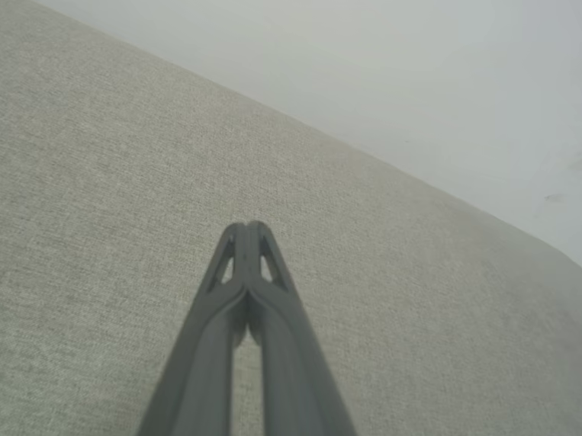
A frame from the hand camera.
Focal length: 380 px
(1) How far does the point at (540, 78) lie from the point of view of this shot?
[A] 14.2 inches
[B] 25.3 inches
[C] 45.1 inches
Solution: B
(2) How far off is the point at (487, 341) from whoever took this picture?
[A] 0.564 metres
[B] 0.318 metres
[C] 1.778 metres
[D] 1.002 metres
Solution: B
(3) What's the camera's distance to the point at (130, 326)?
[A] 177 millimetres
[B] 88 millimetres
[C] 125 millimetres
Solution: A
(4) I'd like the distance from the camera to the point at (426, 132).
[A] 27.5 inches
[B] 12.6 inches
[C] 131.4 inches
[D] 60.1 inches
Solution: A
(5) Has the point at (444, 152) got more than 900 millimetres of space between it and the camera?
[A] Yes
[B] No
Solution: B
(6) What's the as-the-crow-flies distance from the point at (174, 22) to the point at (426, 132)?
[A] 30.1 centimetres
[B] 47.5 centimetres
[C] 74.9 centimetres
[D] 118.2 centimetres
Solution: B
